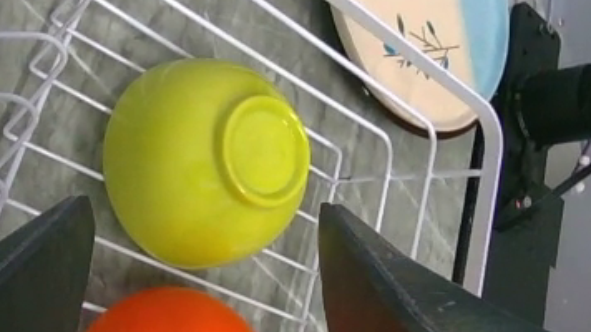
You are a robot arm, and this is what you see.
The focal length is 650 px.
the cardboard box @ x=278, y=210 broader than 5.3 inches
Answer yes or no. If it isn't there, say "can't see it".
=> can't see it
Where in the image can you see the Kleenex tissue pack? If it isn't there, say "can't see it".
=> can't see it
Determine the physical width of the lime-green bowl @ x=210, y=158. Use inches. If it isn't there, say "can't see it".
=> 3.9
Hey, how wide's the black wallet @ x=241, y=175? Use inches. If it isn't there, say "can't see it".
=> can't see it
